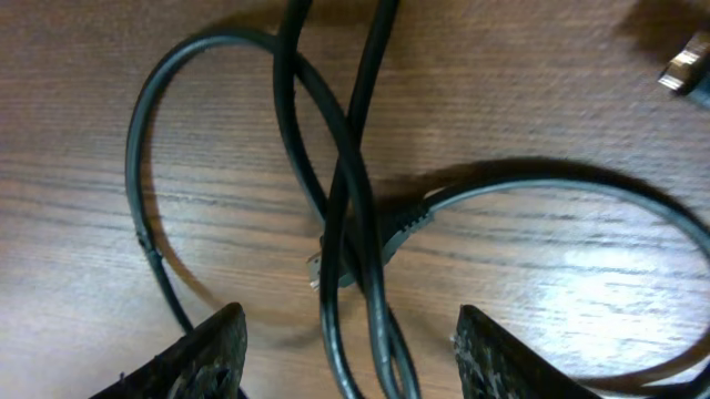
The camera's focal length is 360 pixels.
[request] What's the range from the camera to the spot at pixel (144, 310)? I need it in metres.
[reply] 0.200
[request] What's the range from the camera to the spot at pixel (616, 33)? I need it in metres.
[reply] 0.098
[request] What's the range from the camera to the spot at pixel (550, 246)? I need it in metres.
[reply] 0.127
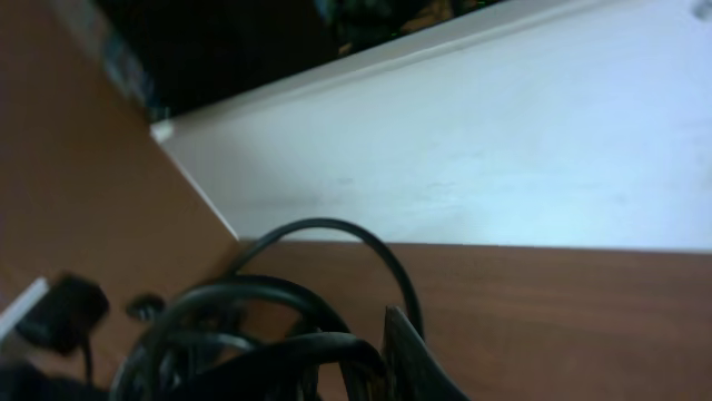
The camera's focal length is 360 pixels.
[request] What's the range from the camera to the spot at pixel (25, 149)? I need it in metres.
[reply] 0.731
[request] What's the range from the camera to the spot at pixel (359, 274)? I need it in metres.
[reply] 0.757
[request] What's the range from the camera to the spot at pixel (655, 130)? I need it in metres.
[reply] 0.432
